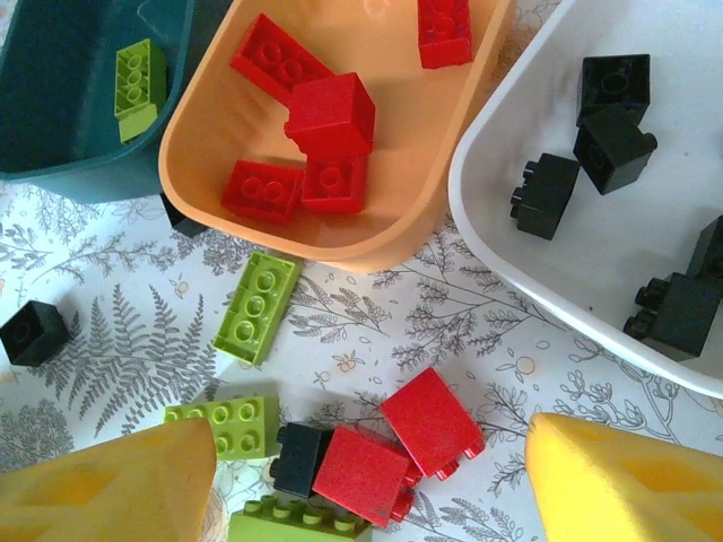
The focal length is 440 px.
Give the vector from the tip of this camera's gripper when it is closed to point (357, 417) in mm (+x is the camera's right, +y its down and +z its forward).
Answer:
(-5, 44, 146)

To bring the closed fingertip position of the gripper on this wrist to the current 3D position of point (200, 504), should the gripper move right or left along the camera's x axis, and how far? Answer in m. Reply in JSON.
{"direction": "left", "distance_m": 0.034}

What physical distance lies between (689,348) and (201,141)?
27.2cm

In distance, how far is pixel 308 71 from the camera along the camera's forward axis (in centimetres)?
28.3

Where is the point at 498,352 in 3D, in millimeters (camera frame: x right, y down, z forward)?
(70, 43, 230)

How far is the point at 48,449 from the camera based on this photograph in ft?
0.946

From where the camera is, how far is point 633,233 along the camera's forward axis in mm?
226

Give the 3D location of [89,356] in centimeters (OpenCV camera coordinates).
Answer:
(-19.0, 5.9, 30.1)

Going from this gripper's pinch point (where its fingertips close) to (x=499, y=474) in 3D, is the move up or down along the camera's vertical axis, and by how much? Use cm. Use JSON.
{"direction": "down", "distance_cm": 6.4}

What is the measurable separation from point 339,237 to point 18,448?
26.1 cm

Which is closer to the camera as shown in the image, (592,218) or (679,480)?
(679,480)

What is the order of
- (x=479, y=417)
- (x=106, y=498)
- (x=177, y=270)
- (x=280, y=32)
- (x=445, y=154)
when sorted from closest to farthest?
1. (x=106, y=498)
2. (x=445, y=154)
3. (x=479, y=417)
4. (x=280, y=32)
5. (x=177, y=270)

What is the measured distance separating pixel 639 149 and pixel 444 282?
0.115 metres

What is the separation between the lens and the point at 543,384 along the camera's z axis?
0.219 m

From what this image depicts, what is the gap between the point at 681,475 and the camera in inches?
2.71

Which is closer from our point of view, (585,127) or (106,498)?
(106,498)

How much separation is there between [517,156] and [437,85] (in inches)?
3.05

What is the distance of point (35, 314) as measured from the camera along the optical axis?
0.294m

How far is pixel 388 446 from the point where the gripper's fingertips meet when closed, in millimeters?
125

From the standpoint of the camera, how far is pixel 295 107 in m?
0.241

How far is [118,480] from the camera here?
66 mm

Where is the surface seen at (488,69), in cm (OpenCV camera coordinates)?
(6.1, -9.9, 21.6)

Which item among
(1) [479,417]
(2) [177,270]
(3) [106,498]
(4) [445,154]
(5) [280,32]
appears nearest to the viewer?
(3) [106,498]

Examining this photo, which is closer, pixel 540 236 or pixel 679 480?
pixel 679 480

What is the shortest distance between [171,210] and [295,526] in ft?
0.666

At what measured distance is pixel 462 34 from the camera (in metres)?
0.266

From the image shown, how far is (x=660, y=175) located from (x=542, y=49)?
94 millimetres
